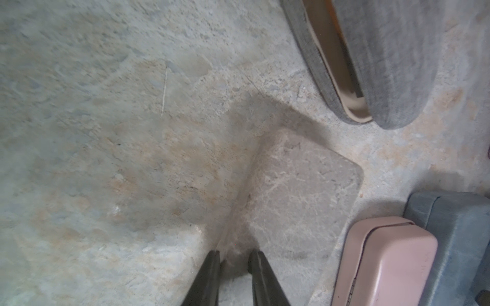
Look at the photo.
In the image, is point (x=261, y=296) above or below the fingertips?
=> In the image, point (x=261, y=296) is below the fingertips.
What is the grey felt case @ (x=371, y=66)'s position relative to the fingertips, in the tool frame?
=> Right: 2 inches, up: 3 inches, forward: 1 inch.
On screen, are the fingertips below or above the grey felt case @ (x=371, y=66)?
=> The fingertips appear below the grey felt case @ (x=371, y=66) in the image.
